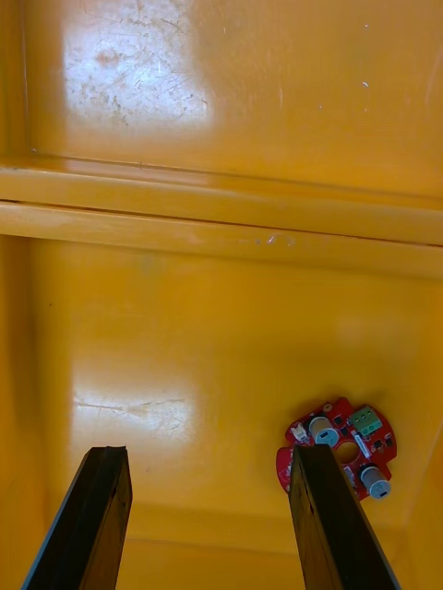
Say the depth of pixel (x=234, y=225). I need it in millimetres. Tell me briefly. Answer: From where the picture was taken, pixel (x=234, y=225) is about 164 mm away.
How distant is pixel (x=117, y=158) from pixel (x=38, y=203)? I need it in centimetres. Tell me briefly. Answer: The segment joining pixel (x=38, y=203) and pixel (x=117, y=158) has a length of 6.9 cm.
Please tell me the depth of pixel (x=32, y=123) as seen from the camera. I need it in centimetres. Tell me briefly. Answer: In camera coordinates, pixel (x=32, y=123) has a depth of 21.4 cm.
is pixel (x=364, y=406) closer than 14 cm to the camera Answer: No
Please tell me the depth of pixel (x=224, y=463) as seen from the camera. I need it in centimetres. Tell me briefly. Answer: The estimated depth of pixel (x=224, y=463) from the camera is 28.4 cm.
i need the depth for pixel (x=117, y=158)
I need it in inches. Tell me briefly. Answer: Relative to the camera, pixel (x=117, y=158) sits at a depth of 8.6 in.
